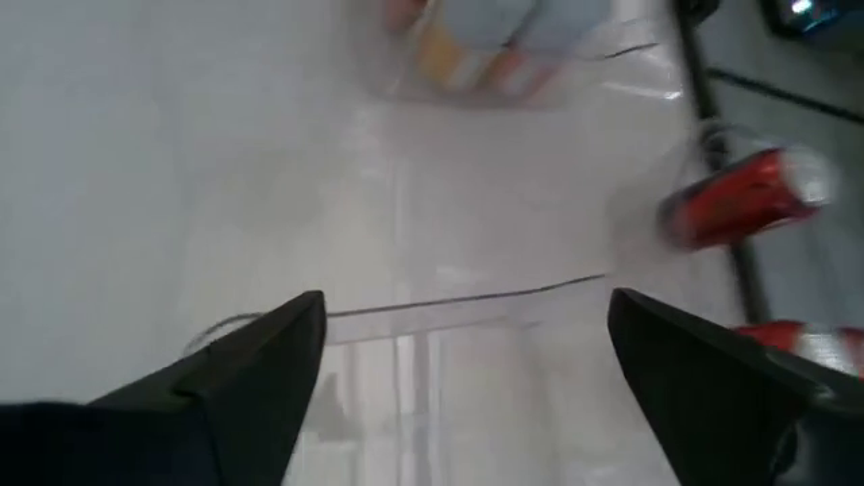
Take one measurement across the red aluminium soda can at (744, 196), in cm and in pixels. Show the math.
True size ≈ 6.5 cm
Edges: (733, 163), (756, 231)
Apparent size = √((756 − 733)² + (231 − 163)²) = 72 px
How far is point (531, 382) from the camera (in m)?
0.349
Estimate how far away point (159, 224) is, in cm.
28.9
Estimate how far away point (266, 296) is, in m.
0.299
